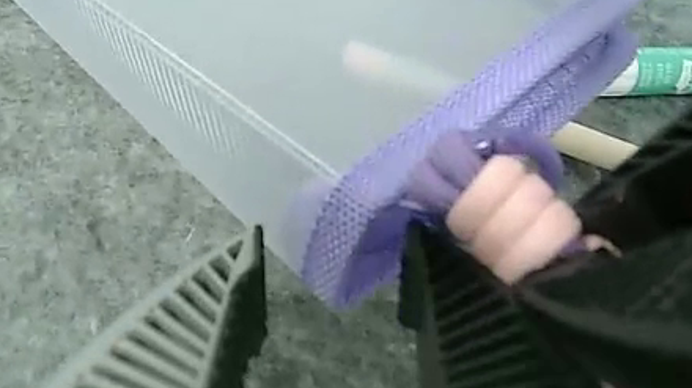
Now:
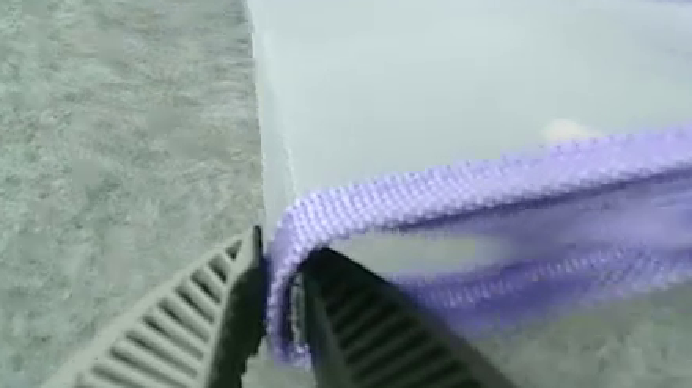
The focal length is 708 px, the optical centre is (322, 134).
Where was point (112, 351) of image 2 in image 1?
on the gripper
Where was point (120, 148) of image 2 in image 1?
out of view
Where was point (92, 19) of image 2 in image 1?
out of view
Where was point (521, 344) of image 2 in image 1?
hidden
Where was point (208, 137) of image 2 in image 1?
out of view
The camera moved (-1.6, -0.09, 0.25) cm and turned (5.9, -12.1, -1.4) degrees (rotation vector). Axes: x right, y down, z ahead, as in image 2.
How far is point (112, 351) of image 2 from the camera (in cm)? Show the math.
Match in image 1: it moves with the camera, so can't triangulate
Depth by eye ≈ 9.4 cm
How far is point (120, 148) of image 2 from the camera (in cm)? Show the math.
Match in image 1: out of view, so can't triangulate
Depth by eye ≈ 24.3 cm
